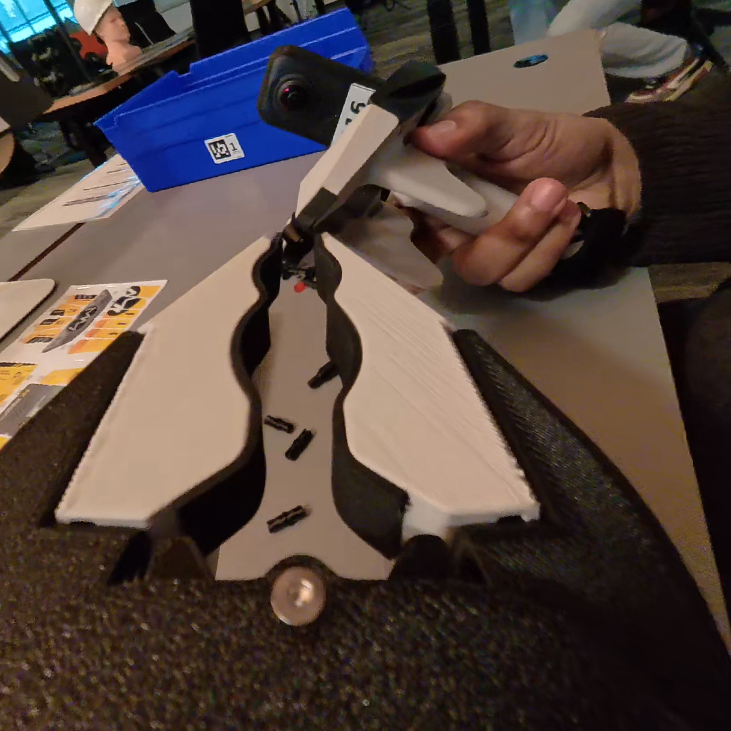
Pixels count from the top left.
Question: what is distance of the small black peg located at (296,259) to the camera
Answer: 15.1 cm

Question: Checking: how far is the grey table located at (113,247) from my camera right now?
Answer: 47.9 cm

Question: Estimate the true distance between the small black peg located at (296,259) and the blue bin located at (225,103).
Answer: 41.3 cm

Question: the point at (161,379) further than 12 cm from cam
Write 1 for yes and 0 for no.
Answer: 0

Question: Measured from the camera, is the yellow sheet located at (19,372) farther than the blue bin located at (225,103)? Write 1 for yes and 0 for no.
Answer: 0

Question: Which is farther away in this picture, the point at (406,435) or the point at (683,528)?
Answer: The point at (683,528)

